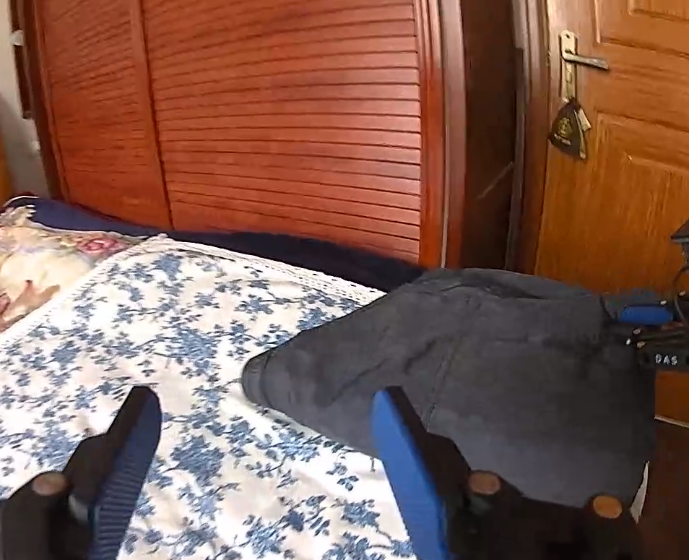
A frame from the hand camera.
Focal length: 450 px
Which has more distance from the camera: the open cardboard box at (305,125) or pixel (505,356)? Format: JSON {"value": null}
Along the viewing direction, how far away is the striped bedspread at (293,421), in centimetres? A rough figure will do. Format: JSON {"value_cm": null}
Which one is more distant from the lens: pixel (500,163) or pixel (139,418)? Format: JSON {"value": "pixel (500,163)"}
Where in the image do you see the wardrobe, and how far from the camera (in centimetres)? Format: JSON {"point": [274, 56], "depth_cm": 74}
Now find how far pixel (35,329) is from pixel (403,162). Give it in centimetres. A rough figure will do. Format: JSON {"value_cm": 71}
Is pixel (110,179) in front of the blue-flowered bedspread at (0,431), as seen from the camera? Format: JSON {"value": false}
